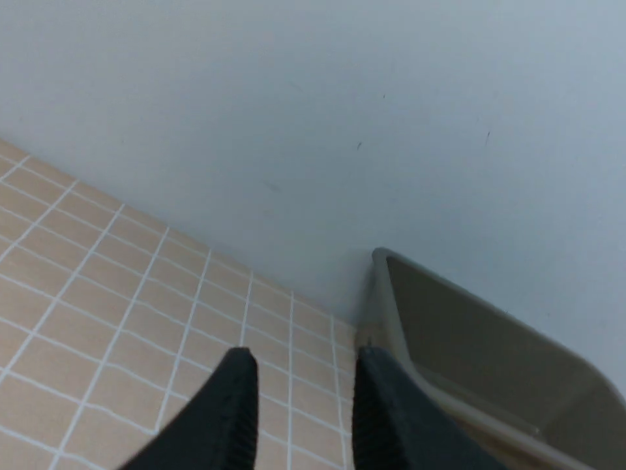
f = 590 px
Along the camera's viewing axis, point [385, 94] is 548 mm out.
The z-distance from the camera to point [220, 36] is 527 mm.
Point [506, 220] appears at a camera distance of 601 mm.
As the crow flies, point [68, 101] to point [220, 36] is 159 mm.
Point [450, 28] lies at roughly 523 mm from the camera.
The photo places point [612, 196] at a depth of 588 mm.
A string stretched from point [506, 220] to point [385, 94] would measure 180 mm.
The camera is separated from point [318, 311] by 613 mm.
